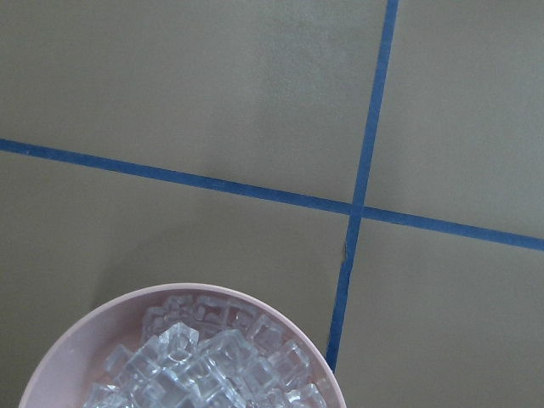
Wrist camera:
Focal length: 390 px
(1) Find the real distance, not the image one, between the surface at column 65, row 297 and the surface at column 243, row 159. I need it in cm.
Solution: About 19.1 cm.
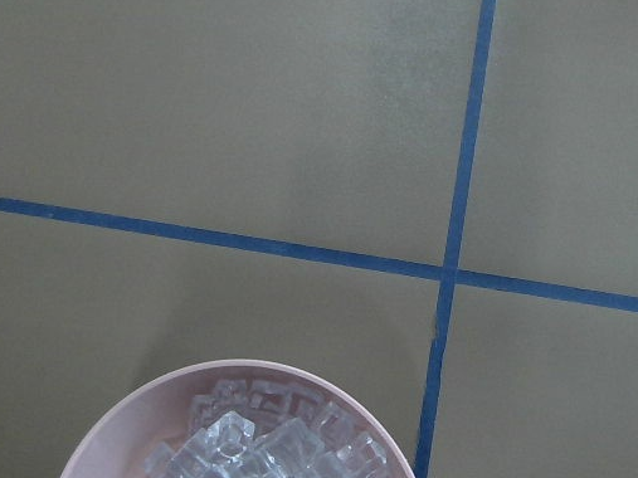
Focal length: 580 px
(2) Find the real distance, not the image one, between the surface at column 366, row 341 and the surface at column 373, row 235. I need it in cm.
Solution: About 7.4 cm.
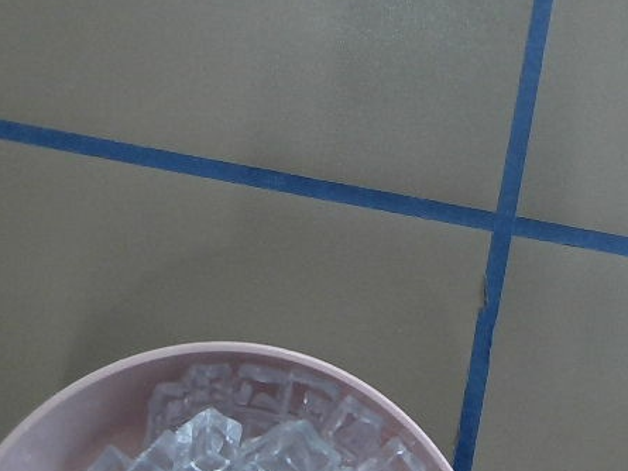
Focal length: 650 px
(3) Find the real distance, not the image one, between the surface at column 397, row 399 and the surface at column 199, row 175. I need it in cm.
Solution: About 15.4 cm.
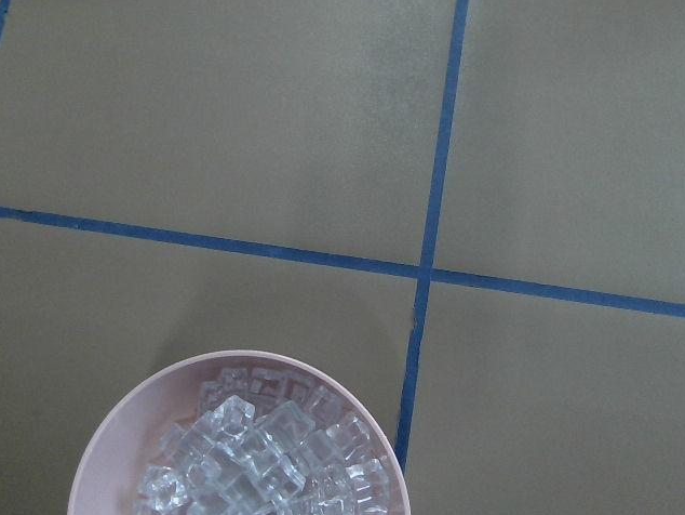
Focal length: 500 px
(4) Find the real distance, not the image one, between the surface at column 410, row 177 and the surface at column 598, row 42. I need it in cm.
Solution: About 19.4 cm.
